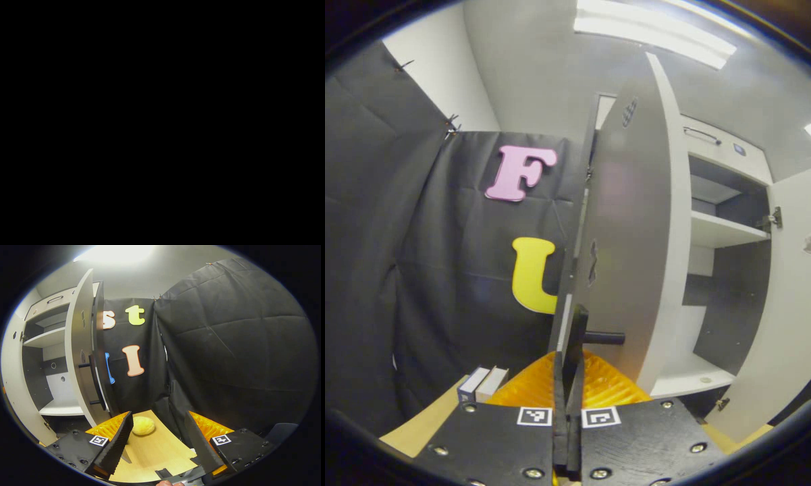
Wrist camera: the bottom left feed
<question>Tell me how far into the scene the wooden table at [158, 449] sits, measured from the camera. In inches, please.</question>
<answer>The wooden table at [158, 449] sits about 17.4 in away.</answer>
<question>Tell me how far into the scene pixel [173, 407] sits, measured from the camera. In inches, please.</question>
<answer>Pixel [173, 407] sits about 39.7 in away.</answer>
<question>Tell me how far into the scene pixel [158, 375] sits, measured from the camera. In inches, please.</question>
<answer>Pixel [158, 375] sits about 42.2 in away.</answer>
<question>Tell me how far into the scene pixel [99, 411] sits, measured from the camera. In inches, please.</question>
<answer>Pixel [99, 411] sits about 9.0 in away.</answer>
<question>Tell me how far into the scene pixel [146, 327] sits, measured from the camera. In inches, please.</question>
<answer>Pixel [146, 327] sits about 41.6 in away.</answer>
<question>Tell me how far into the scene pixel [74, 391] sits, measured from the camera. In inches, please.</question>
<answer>Pixel [74, 391] sits about 5.5 in away.</answer>
